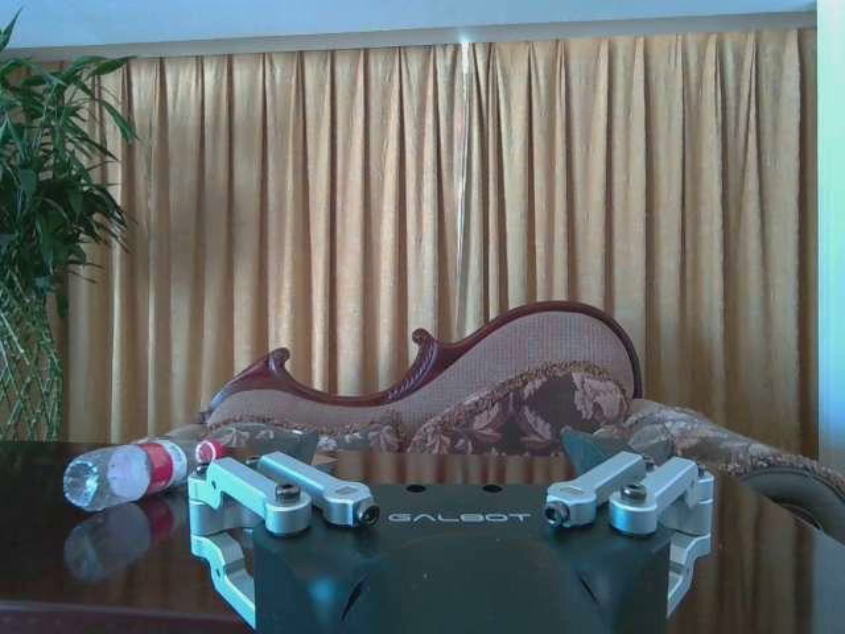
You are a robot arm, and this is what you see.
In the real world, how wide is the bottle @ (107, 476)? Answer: Around 0.060 meters.
